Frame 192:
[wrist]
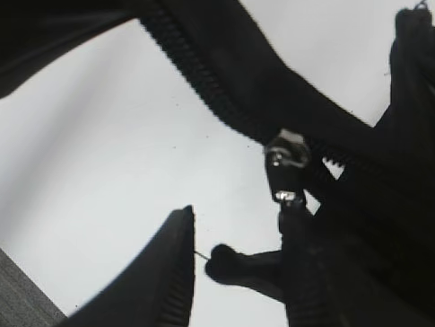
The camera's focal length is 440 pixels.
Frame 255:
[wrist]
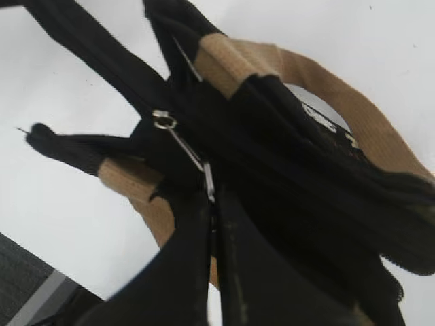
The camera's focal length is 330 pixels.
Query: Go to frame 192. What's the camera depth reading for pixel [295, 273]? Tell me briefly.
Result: Pixel [295, 273] has a depth from the camera of 99 mm.
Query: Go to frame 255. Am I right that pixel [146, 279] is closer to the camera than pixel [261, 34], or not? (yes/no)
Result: yes
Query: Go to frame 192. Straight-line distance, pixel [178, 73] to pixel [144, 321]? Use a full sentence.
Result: A straight line from pixel [178, 73] to pixel [144, 321] would be 312 mm long.
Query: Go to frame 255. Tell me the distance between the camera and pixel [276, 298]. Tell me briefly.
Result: By my estimate, pixel [276, 298] is 62 mm from the camera.
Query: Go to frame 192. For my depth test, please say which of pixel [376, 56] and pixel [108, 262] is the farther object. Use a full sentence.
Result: Checking pixel [376, 56] against pixel [108, 262], the farther from the camera turns out to be pixel [108, 262].
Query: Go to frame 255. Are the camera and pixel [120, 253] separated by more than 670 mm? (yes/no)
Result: no
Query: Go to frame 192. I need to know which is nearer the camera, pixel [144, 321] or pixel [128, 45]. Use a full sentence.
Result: In the comparison between pixel [144, 321] and pixel [128, 45], the closer to the camera is pixel [144, 321].
